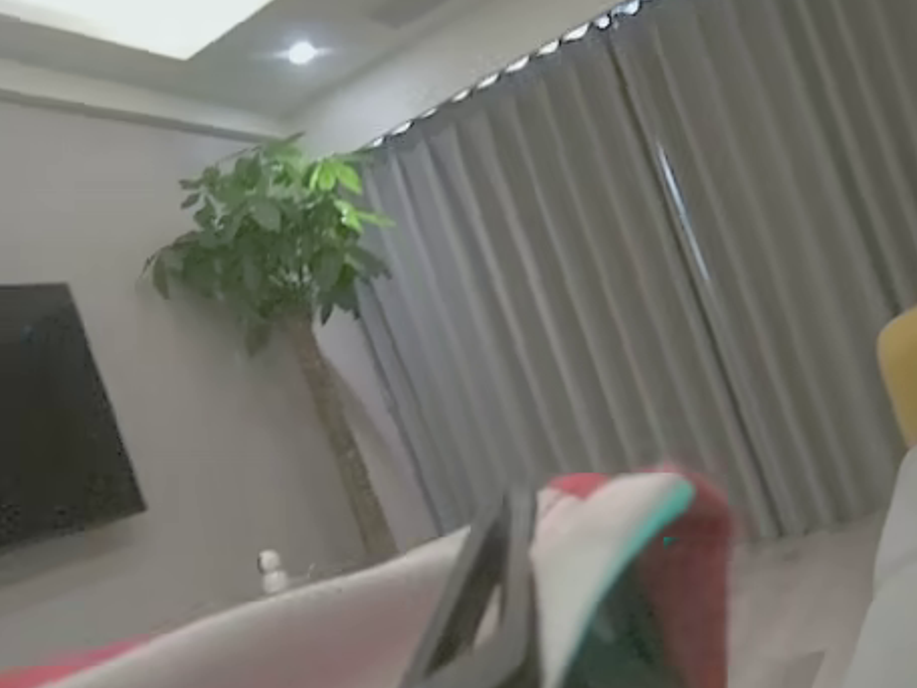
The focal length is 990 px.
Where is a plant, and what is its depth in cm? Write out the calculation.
Position in the image: (270, 256)
Opposite edges: (160, 288), (358, 206)
Apparent size = √((358 - 160)² + (288 - 206)²) = 214 px
Real size ≈ 71.5 cm
Distance = focal length · real size / apparent size = 990 · 71.5 / 214 = 330.8 cm
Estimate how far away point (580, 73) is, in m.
3.699
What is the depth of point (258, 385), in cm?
345.0
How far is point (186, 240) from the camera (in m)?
3.242
